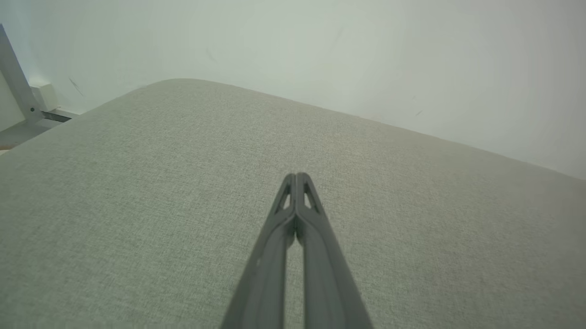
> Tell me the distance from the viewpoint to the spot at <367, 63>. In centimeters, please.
54.7 cm from the camera.
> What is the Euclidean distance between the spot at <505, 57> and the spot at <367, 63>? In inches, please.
roughly 12.7 in
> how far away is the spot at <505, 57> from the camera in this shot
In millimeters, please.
The camera is 494 mm from the spot at <505, 57>.
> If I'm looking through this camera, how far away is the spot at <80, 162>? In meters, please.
It's about 0.217 m away.
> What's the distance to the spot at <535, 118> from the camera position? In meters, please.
Maybe 0.557 m.
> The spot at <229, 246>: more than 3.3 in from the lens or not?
yes
